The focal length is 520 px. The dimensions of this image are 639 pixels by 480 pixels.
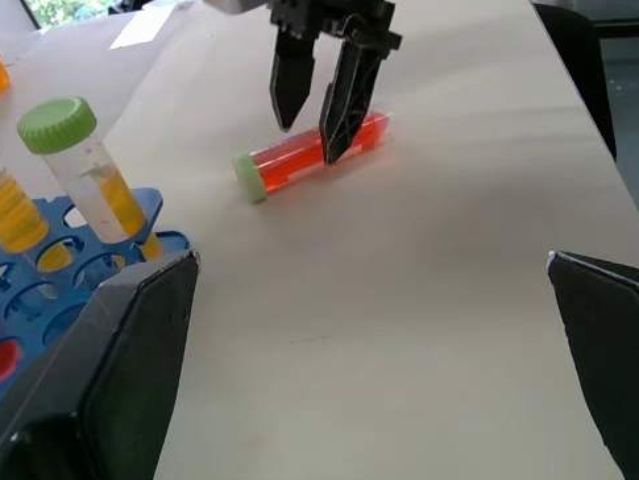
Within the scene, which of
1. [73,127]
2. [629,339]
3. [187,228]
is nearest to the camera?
[629,339]

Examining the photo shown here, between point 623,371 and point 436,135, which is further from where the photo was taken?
point 436,135

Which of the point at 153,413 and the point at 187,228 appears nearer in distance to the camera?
the point at 153,413

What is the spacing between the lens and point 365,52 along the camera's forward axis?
0.294 m

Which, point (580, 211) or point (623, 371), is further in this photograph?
point (580, 211)

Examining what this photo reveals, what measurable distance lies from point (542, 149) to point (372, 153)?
0.379 feet

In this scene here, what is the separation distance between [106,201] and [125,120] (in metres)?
0.279

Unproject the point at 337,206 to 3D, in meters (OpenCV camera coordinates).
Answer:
(0.012, -0.022, 0.344)

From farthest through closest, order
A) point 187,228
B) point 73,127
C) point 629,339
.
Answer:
point 187,228, point 73,127, point 629,339

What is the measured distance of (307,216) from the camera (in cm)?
34.4

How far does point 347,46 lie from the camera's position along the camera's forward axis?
0.297 meters

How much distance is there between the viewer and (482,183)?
1.081 feet

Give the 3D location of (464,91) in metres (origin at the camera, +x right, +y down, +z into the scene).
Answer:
(0.116, -0.118, 0.411)

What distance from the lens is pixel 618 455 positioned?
7.8cm

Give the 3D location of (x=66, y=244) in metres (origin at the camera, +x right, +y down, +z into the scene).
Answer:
(-0.148, 0.003, 0.306)

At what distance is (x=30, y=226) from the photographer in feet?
0.968

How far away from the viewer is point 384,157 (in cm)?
37.1

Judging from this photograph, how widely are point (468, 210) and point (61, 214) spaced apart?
244mm

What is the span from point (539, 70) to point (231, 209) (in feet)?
0.878

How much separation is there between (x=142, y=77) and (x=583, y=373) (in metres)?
0.592

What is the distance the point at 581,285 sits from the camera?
90 millimetres

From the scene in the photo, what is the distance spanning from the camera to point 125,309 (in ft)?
0.235

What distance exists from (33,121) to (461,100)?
0.295m
